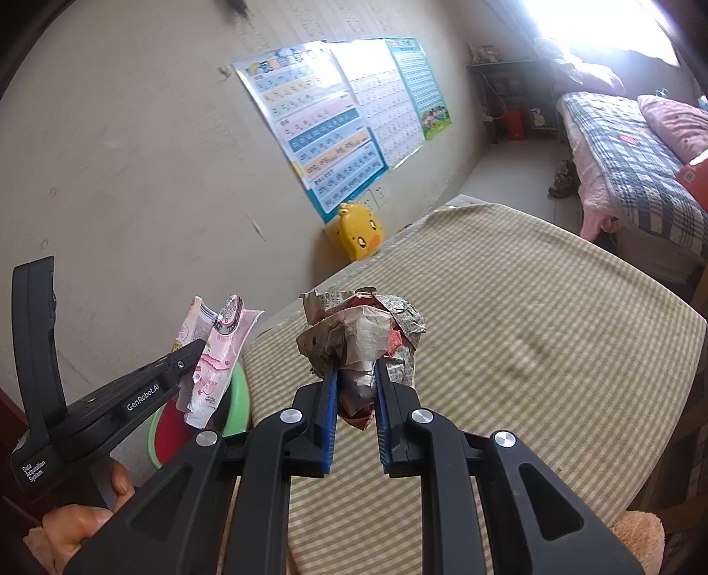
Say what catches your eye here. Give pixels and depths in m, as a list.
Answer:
- bin (235,398): 0.329 m

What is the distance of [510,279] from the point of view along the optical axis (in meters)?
0.316

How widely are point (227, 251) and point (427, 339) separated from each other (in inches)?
20.83

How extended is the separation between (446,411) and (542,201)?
1.355 metres

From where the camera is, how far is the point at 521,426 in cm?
19.4

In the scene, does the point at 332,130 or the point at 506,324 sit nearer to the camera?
the point at 506,324

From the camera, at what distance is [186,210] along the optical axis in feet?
1.695

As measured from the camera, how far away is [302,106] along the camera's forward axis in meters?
0.660

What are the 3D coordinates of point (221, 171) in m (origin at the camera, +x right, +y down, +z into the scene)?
(-0.323, -0.309, 0.554)

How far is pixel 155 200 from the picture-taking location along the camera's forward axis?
0.454 meters

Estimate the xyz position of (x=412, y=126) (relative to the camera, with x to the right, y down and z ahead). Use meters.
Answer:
(0.267, -0.787, 1.051)

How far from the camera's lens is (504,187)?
1.309 m

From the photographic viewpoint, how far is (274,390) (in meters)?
0.351

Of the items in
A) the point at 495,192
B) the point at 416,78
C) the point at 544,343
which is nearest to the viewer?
the point at 544,343

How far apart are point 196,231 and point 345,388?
0.604 m

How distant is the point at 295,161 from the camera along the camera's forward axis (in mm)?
697

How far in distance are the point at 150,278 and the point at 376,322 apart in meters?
0.596
